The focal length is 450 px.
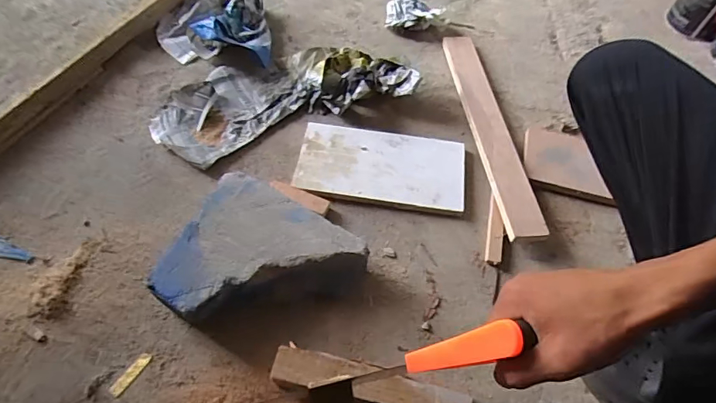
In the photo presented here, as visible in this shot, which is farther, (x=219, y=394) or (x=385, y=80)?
(x=385, y=80)

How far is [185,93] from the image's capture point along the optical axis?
783mm

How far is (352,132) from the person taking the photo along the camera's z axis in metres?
0.76

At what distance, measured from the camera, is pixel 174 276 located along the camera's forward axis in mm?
559

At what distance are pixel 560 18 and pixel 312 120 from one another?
0.61 meters

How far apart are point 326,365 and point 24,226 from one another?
0.50m

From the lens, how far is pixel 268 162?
2.437 feet

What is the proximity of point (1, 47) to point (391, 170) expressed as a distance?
77.2cm

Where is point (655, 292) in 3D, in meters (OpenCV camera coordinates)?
(0.180, 0.055, 0.269)

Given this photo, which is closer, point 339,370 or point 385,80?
point 339,370

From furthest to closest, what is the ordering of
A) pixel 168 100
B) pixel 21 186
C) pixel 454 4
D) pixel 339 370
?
pixel 454 4
pixel 168 100
pixel 21 186
pixel 339 370

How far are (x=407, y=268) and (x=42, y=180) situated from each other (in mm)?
581

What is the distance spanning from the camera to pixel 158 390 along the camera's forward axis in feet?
1.82

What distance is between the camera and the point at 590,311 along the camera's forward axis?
0.28m

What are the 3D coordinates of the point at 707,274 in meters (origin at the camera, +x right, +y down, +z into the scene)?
(0.209, 0.044, 0.265)

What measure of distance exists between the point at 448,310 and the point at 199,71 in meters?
0.62

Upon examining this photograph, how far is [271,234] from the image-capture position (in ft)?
1.94

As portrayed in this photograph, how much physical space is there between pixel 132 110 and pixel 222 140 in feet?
0.58

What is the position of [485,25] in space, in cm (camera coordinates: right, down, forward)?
(27.3, -37.6, 95.8)

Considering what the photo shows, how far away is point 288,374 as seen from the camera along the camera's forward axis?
0.53 meters

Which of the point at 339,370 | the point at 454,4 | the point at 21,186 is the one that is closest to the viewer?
the point at 339,370

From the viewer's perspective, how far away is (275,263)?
577mm

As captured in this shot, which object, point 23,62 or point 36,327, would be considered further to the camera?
point 23,62
